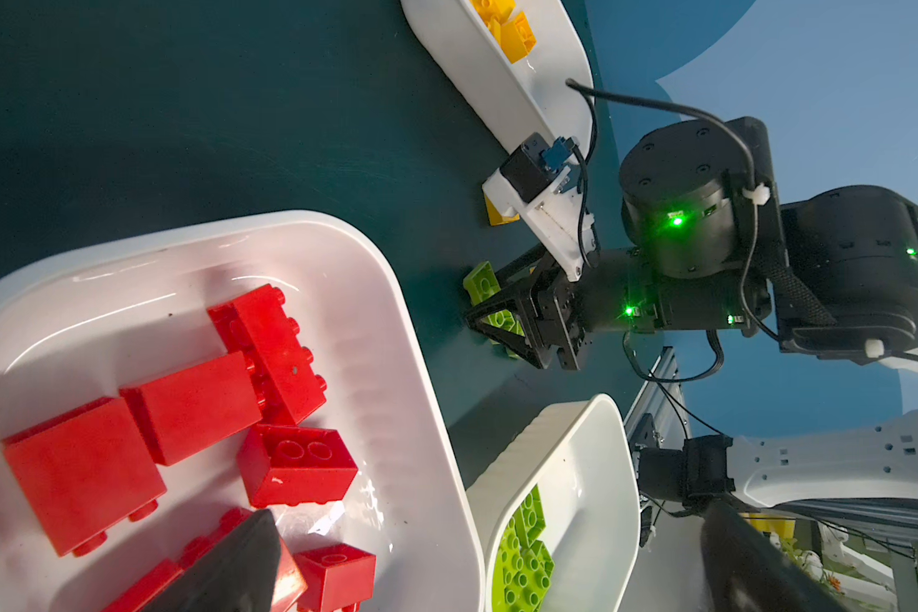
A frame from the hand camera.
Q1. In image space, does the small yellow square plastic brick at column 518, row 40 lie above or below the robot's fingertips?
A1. above

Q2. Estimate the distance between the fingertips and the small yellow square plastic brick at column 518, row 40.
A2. 41.7cm

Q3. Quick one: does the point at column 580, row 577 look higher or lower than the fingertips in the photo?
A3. lower

